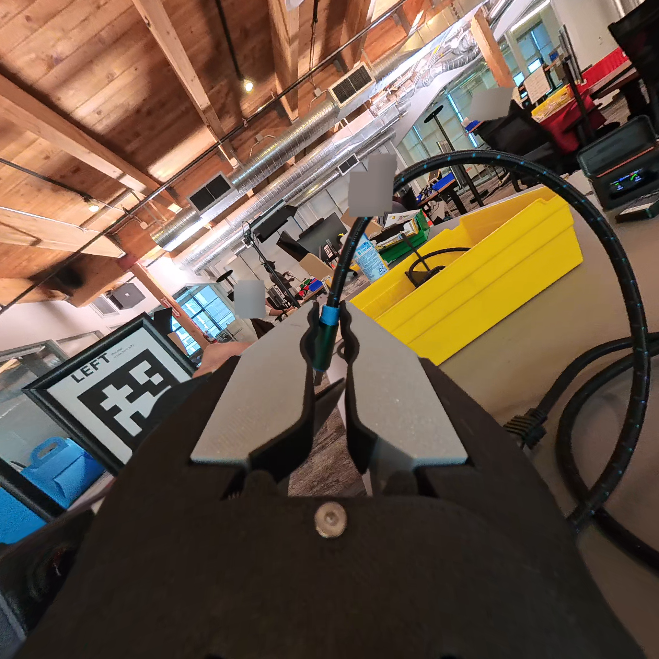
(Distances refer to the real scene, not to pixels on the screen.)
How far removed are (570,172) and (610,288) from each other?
8.128 feet

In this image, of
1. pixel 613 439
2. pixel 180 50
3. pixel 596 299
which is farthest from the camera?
pixel 180 50

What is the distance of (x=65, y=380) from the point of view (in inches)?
21.50

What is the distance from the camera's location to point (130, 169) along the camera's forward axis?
11.137 feet

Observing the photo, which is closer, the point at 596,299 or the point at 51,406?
the point at 596,299

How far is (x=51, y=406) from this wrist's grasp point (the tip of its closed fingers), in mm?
674

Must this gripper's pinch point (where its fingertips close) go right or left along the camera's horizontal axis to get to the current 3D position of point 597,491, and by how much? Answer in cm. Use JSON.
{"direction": "right", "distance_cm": 14.0}

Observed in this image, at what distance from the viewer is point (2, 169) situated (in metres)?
2.634

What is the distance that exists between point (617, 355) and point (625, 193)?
0.334 m

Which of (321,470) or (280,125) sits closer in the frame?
(321,470)

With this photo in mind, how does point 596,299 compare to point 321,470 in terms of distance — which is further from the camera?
point 321,470

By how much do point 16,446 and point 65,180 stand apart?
305.5cm

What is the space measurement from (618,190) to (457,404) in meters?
0.531

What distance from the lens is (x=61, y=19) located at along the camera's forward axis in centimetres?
201.6

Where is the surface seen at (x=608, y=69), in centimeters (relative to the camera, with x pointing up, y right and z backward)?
(186.0, 199.3, -197.8)

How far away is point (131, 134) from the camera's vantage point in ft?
10.655

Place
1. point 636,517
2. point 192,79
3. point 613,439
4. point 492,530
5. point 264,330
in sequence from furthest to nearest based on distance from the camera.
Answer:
point 264,330
point 192,79
point 613,439
point 636,517
point 492,530

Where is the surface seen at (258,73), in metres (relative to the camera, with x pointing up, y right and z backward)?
(3.492, -0.966, -3.768)

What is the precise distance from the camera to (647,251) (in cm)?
28.9

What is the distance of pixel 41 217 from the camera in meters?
3.426

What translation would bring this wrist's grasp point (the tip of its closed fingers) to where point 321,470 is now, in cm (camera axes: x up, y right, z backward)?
(-82.9, -4.8, -144.6)

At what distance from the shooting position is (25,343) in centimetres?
366.8

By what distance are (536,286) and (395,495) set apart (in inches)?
15.02

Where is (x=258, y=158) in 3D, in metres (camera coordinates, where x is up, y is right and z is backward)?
(2.648, -1.104, -4.287)

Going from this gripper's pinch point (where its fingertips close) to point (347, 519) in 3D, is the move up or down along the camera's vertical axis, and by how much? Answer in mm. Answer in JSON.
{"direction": "down", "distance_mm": 49}

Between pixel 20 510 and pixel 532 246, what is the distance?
2.149 m

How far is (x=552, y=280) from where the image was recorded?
34.0cm
